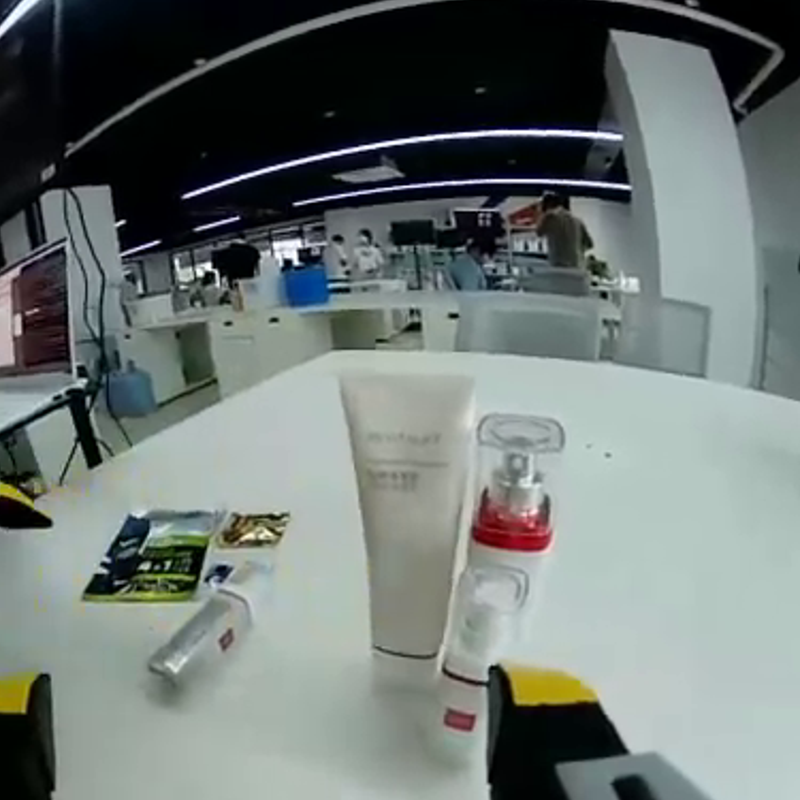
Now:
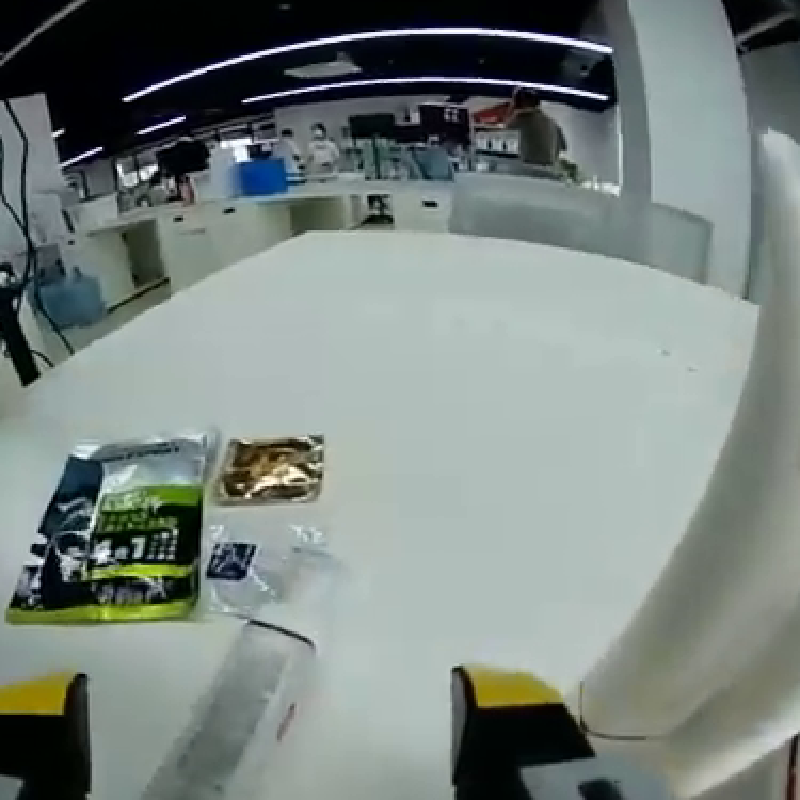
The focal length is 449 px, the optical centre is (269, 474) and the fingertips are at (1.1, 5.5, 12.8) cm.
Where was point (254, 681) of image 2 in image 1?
[210, 613]
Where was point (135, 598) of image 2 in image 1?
[161, 589]
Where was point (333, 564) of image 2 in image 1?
[275, 579]
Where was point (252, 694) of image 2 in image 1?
[208, 618]
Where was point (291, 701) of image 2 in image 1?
[229, 626]
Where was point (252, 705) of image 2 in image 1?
[207, 622]
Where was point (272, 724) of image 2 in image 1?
[216, 632]
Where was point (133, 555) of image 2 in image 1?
[163, 569]
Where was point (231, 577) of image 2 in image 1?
[217, 581]
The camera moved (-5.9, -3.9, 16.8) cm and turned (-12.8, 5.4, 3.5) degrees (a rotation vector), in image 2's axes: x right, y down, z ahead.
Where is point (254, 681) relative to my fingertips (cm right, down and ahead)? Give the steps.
Same point in image 1: (210, 613)
Lens distortion: noticeable, but triangulation still works here
Corrected for the turn = (210, 613) rotated by (12.8, -5.4, -3.5) degrees = (175, 514)
Disparity in y = 514 - 681 = -167 px
Pixels from centre = 514 - 474 = 40 px
Depth = (focal length * move down - pixels from centre * move ahead) / disparity = (449 * (-3.9) - 40 * 16.8) / (-167) = (-1751.1 - 672) / (-167) = -2423.1 / (-167) = 14.5 cm
Right of the camera ~ -0.5 cm
Down from the camera ~ 7.2 cm
From the fingertips = (right, down, depth) - fingertips = (-0.5, 7.2, 14.5) - (1.1, 5.5, 12.8) = (-1.6, 1.7, 1.7) cm
Would closing now pinch that exact spot? no
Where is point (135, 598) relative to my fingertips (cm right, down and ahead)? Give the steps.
Same point in image 1: (161, 589)
Lens distortion: small
Corrected for the turn = (161, 589) rotated by (12.8, -5.4, -3.5) degrees = (124, 495)
Disparity in y = 495 - 598 = -103 px
Pixels from centre = 495 - 474 = 21 px
Depth = (focal length * move down - pixels from centre * move ahead) / disparity = (449 * (-3.9) - 21 * 16.8) / (-103) = (-1751.1 - 352.8) / (-103) = -2103.9 / (-103) = 20.4 cm
Right of the camera ~ -6.5 cm
Down from the camera ~ 6.0 cm
From the fingertips = (right, down, depth) - fingertips = (-6.5, 6.0, 20.4) - (1.1, 5.5, 12.8) = (-7.6, 0.5, 7.6) cm
Would closing now pinch that exact spot? no
